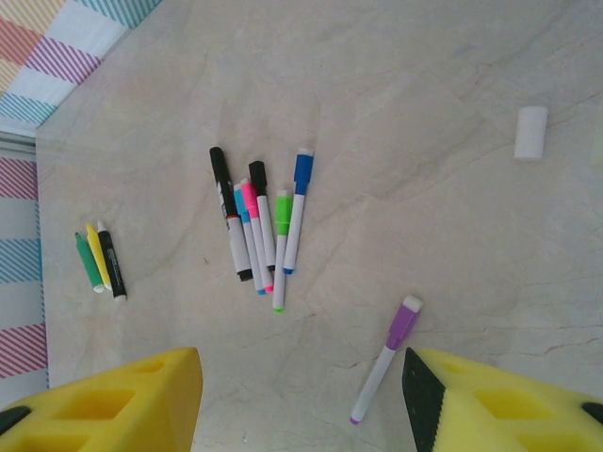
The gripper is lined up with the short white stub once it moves 144 millimetres right and 25 millimetres up.
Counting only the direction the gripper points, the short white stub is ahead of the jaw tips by 163 millimetres.
